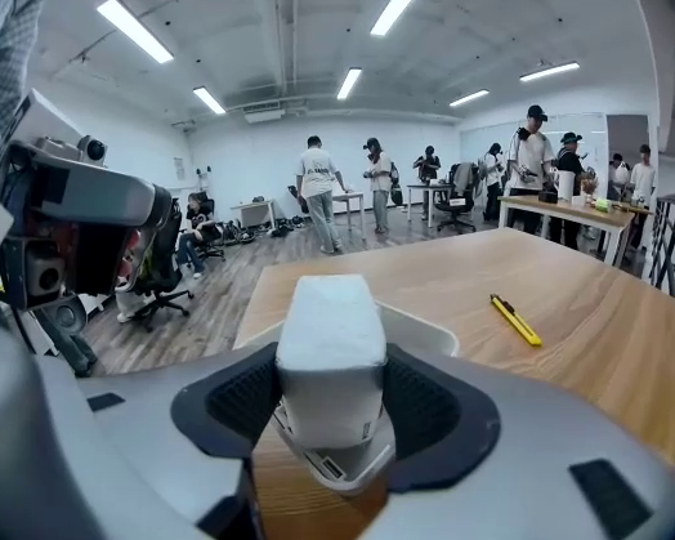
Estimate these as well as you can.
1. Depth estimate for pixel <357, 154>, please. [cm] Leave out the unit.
467.5
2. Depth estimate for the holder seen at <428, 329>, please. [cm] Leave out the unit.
16.8
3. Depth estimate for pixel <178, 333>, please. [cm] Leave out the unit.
136.0
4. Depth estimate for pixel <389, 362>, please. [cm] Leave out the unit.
8.3
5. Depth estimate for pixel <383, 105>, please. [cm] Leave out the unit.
409.5
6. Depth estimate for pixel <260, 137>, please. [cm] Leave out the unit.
422.9
